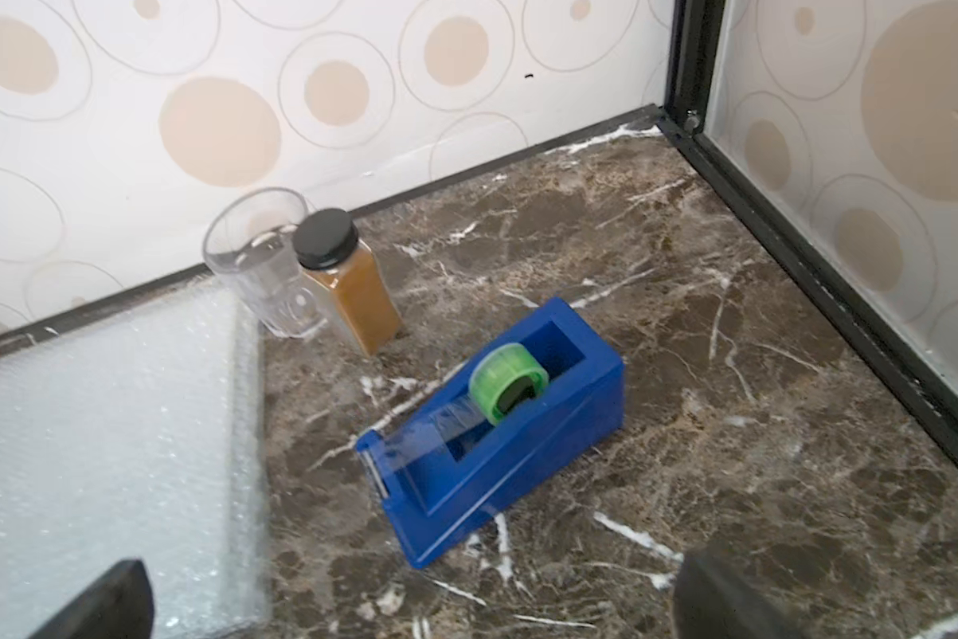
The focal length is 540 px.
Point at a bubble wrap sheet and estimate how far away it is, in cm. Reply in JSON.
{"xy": [78, 455], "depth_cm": 41.9}
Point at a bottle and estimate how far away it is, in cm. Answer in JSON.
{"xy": [338, 263], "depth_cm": 34.6}
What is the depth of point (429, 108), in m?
0.50
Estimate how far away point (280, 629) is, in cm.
31.0
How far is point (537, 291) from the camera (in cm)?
40.8
